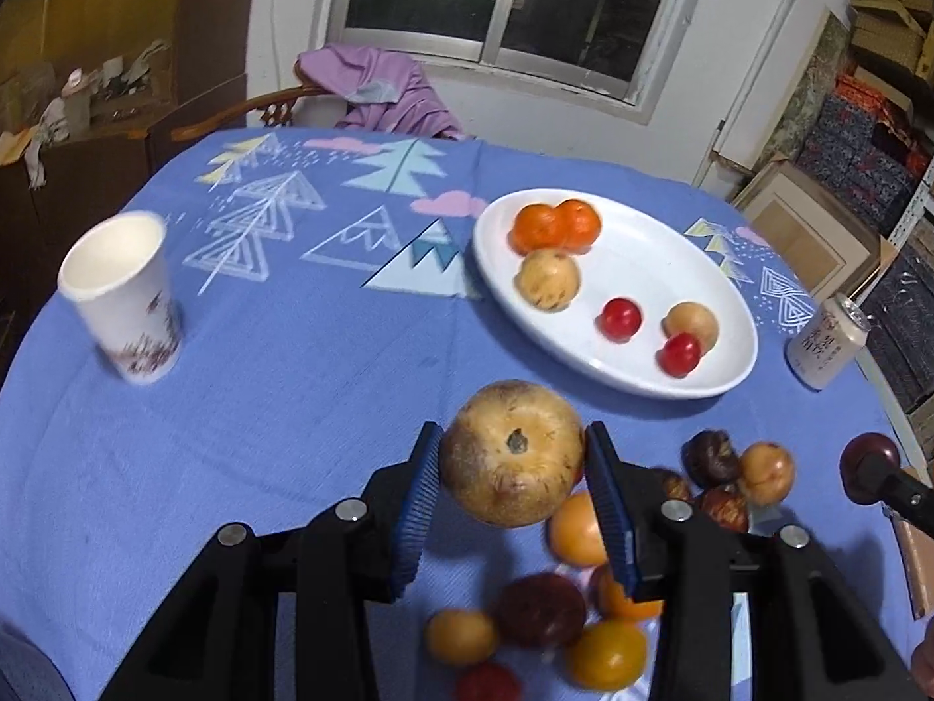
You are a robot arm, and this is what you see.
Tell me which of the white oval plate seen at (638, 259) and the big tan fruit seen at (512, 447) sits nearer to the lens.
big tan fruit

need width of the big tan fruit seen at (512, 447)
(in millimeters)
38

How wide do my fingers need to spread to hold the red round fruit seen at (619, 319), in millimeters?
30

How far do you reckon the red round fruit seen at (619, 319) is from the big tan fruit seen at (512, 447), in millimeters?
200

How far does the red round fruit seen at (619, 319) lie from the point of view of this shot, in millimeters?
284

